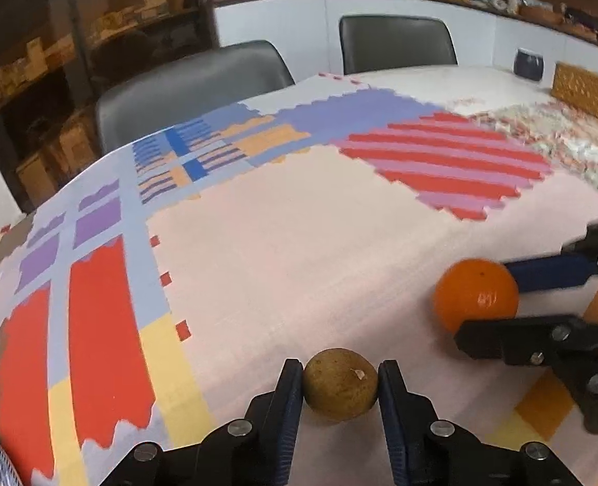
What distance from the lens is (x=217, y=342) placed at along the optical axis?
6.19 inches

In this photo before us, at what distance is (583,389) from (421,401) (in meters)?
0.050

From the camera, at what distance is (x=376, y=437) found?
10.9cm

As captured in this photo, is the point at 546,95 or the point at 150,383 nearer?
the point at 150,383

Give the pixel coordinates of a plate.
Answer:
(14,485)

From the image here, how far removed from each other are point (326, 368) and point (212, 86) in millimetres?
545

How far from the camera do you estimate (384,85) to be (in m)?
0.477

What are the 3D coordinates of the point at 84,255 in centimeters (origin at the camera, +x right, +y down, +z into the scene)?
(-19.6, 0.4, 24.3)

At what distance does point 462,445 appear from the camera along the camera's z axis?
5.8cm

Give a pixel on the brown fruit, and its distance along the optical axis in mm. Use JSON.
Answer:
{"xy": [341, 391], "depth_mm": 102}

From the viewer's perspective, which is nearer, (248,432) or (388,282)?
(248,432)

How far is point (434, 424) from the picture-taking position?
0.226ft

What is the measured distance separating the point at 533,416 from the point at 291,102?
472 mm

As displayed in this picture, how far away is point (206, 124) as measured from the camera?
0.438m

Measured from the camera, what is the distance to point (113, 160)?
422 millimetres

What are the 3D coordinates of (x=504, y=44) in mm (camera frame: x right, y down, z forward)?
(1078, -1186, 1261)

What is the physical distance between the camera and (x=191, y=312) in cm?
17.6

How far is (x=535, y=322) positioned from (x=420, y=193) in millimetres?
161

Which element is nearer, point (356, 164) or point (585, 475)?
point (585, 475)
